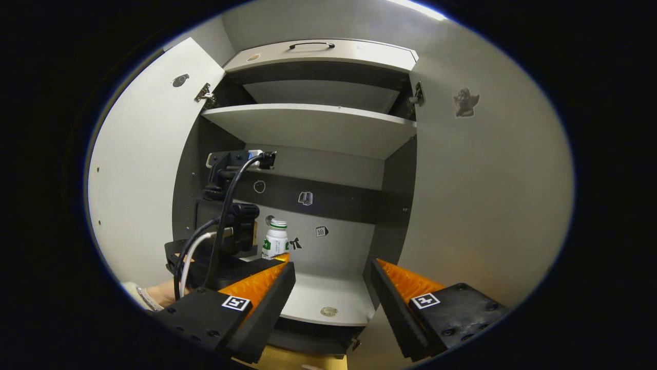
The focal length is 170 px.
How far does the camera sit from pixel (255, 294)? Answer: About 0.080 m
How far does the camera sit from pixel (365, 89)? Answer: About 0.362 m
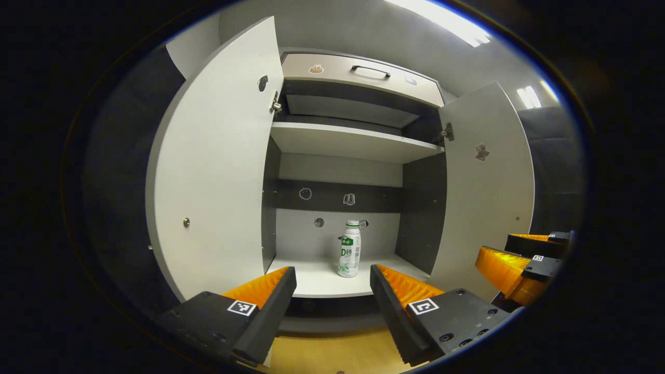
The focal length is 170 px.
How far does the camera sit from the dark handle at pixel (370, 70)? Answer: About 0.365 m
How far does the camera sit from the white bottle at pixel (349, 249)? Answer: About 0.435 m
